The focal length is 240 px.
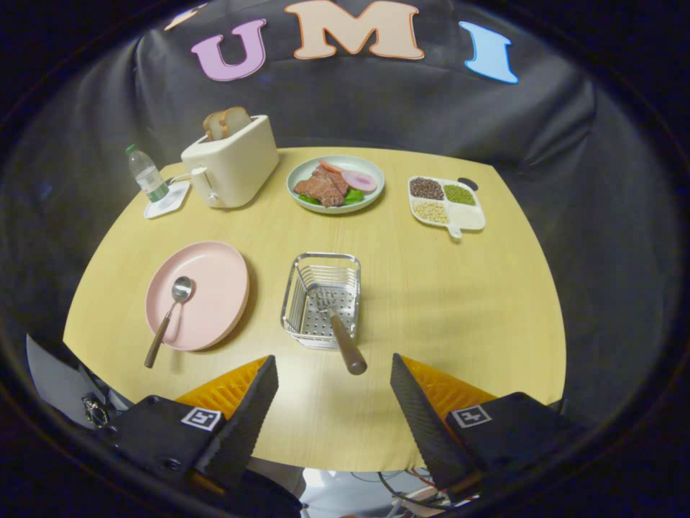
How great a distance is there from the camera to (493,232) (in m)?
0.43

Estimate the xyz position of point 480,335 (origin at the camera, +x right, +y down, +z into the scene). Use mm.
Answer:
(207, 130, 297)

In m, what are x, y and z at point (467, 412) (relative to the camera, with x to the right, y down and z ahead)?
(0.048, 0.067, 0.062)

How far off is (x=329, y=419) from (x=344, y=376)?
7.3cm

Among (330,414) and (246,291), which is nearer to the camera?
(330,414)

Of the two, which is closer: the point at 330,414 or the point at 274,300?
the point at 330,414

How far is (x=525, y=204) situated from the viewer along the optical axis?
2.255 feet

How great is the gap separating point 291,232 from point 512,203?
1.843ft

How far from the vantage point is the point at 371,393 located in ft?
0.84

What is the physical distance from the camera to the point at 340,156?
21.43 inches

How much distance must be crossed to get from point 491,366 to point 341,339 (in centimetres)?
25.7

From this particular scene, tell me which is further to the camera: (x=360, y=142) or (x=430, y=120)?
(x=360, y=142)

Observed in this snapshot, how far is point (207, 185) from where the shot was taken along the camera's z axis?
40.3cm

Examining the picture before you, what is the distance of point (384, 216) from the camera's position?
17.93 inches

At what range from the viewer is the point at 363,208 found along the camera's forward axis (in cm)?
46.9

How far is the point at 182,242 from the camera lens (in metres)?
0.42

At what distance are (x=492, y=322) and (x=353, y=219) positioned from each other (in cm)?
32.8
